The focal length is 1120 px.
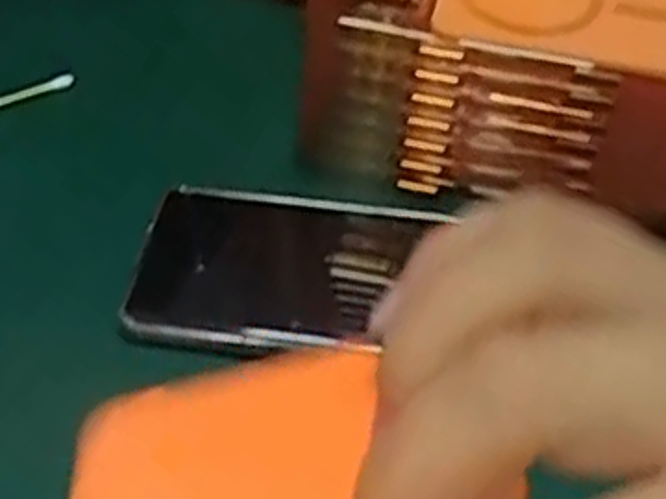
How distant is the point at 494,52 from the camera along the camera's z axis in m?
0.41

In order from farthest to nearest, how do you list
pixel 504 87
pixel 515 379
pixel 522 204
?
pixel 504 87 → pixel 522 204 → pixel 515 379

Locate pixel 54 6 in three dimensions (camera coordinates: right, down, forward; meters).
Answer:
(-0.144, -0.125, 0.564)

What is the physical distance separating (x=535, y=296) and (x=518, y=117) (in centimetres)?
25.4

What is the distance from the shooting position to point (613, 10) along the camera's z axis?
1.393ft

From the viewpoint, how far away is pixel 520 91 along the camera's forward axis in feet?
1.36

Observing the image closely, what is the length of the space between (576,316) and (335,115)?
28.4 cm

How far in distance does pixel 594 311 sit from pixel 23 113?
381 mm

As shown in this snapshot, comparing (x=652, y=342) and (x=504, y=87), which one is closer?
(x=652, y=342)

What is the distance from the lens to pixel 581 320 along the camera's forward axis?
0.18 m

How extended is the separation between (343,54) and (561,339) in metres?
0.28

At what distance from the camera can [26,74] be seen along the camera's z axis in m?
0.52

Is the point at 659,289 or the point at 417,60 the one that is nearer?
the point at 659,289

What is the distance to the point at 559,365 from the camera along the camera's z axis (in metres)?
0.17

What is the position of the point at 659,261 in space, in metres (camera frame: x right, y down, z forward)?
(0.056, 0.002, 0.196)

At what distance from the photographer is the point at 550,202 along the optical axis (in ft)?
0.67

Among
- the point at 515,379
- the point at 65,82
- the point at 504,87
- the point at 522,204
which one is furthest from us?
the point at 65,82

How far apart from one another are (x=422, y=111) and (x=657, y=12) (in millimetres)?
95

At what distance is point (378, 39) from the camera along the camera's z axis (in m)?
0.42

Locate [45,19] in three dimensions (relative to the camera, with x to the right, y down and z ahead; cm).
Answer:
(-14.7, -11.7, 55.7)

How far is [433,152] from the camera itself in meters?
0.45

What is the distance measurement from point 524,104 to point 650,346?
0.826ft
